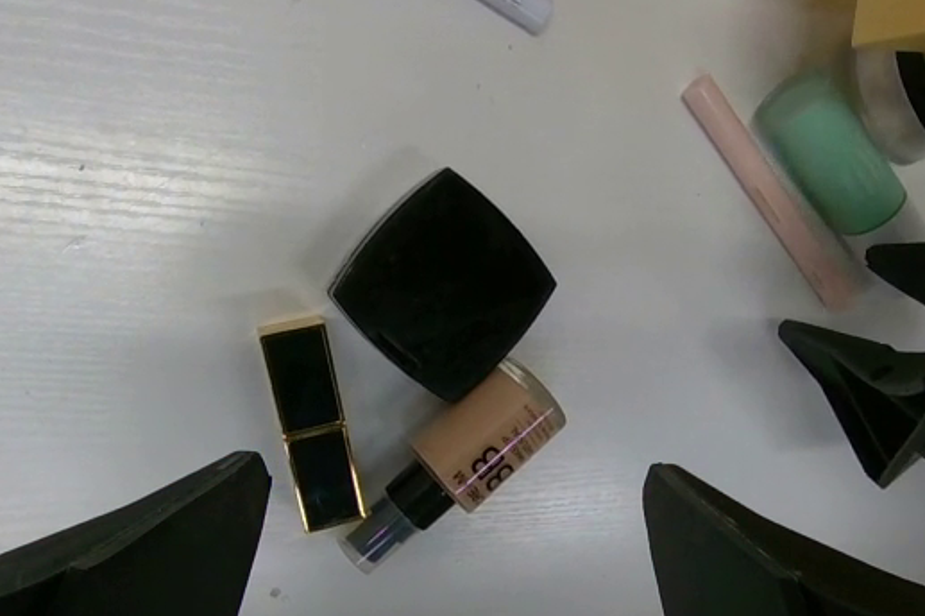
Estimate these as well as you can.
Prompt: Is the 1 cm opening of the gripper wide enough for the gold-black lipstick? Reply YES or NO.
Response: NO

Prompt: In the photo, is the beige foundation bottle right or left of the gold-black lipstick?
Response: right

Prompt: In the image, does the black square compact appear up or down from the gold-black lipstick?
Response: up

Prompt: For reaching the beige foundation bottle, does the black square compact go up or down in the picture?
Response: down

